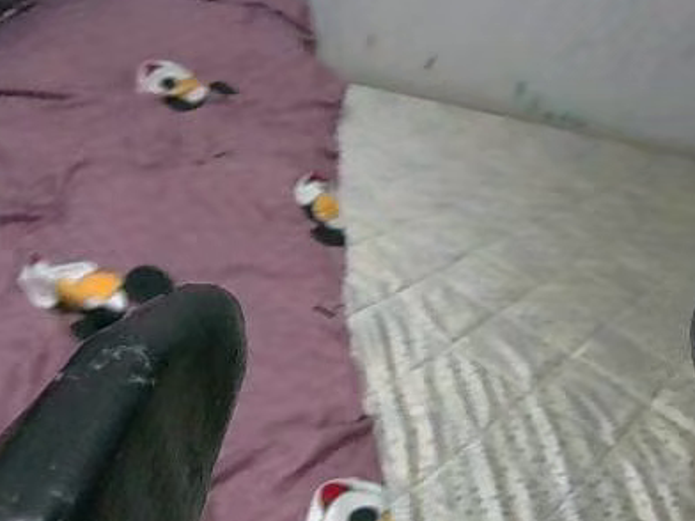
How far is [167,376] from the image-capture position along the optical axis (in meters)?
0.076

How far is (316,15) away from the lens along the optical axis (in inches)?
50.33

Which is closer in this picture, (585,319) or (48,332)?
(48,332)

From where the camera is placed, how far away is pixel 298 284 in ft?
2.438

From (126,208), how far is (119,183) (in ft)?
0.154

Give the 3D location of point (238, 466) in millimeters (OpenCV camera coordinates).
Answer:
(-78, 149, 531)

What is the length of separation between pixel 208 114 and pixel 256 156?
124 millimetres

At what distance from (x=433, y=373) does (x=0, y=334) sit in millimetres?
371

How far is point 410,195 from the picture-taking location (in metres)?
1.000

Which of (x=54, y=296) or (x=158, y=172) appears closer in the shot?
(x=54, y=296)

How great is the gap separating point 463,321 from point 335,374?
0.667 ft

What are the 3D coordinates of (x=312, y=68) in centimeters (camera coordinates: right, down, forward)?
(-5.1, -29.7, 114.1)

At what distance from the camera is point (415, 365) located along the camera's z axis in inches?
27.55

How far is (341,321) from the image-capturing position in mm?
702

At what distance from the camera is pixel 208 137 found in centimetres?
94.2

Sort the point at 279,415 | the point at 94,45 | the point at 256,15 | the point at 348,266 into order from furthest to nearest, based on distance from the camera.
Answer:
the point at 256,15 > the point at 94,45 > the point at 348,266 > the point at 279,415

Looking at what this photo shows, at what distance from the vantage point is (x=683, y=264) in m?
1.013

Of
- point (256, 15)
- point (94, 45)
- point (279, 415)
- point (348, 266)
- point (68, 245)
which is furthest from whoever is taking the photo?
point (256, 15)

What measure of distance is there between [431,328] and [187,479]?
0.681 m

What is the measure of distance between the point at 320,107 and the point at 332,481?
67.5 centimetres

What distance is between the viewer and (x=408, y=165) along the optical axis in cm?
107.7

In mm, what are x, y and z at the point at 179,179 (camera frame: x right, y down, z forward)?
(-186, -90, 842)
